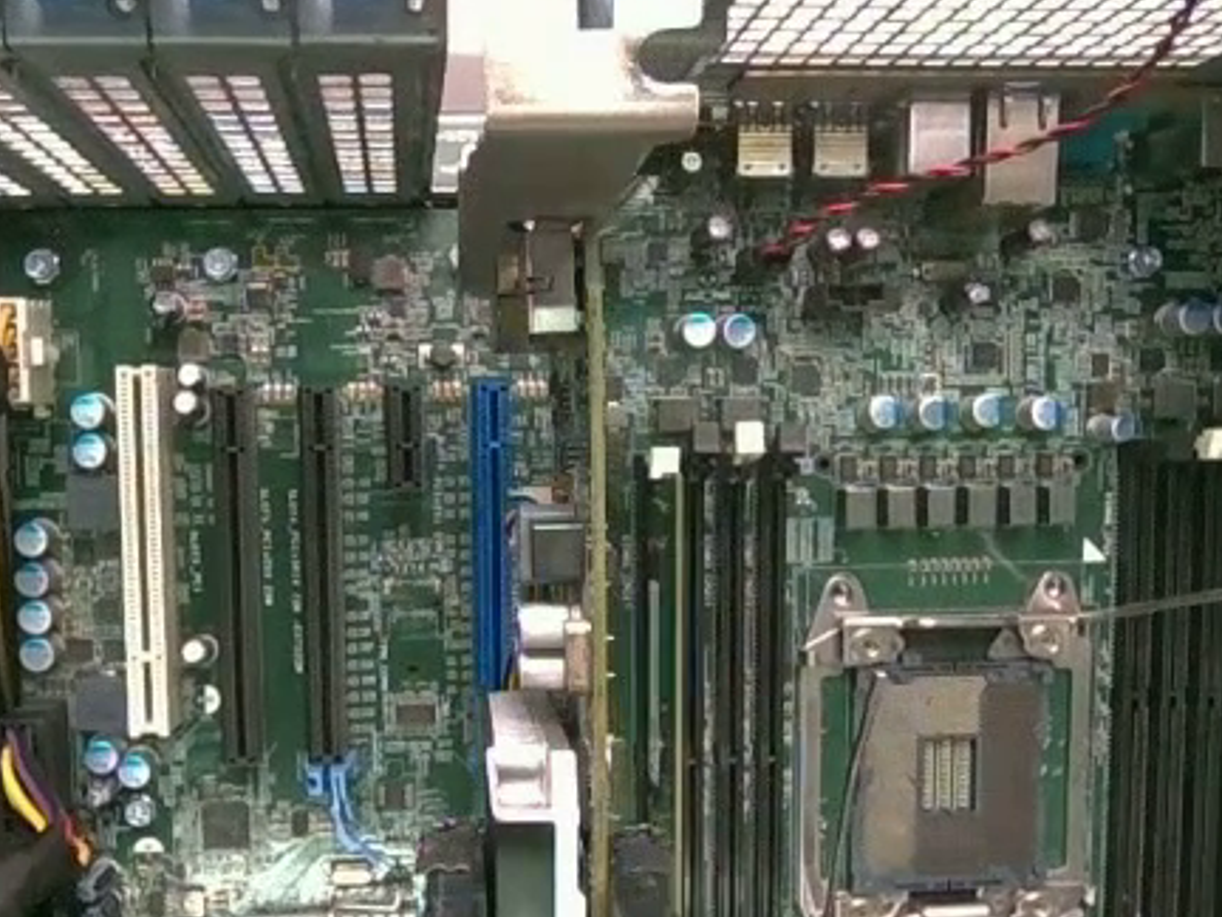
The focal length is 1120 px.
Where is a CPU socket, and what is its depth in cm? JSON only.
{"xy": [946, 725], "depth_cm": 28.0}
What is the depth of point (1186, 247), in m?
0.278
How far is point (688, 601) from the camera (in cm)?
27.3
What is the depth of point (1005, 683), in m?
0.281
